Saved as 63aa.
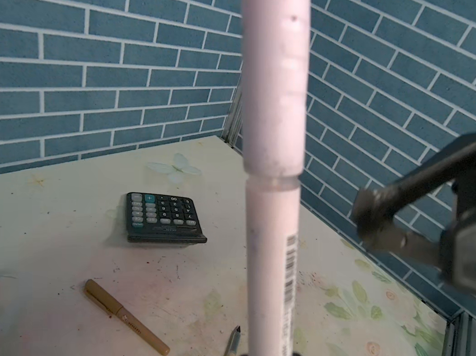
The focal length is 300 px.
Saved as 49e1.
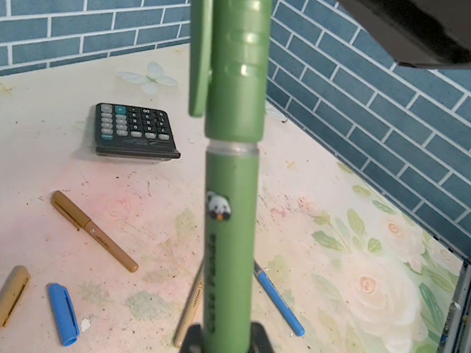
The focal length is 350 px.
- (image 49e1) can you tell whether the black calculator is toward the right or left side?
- Left.
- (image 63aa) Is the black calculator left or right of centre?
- Left.
